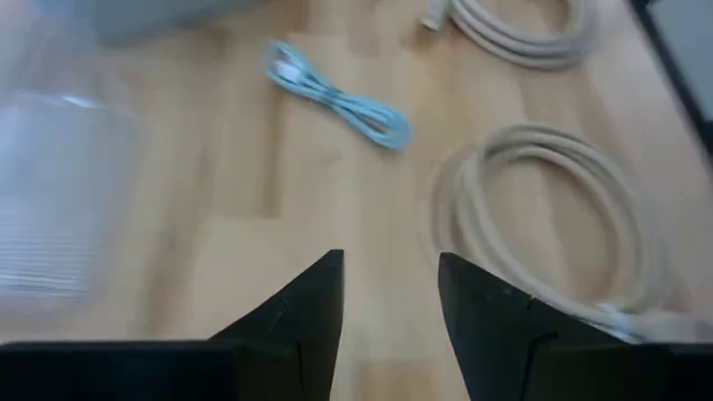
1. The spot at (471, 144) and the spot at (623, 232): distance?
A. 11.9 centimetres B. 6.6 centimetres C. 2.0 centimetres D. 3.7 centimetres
A
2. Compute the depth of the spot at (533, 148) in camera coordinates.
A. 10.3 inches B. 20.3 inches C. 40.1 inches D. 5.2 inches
A
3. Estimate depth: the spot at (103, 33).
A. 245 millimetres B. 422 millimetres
A
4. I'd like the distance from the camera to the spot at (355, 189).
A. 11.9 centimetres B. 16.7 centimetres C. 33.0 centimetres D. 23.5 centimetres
D
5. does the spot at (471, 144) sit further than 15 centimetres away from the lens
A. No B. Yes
B
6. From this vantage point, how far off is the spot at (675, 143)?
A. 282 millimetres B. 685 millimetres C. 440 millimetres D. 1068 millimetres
A
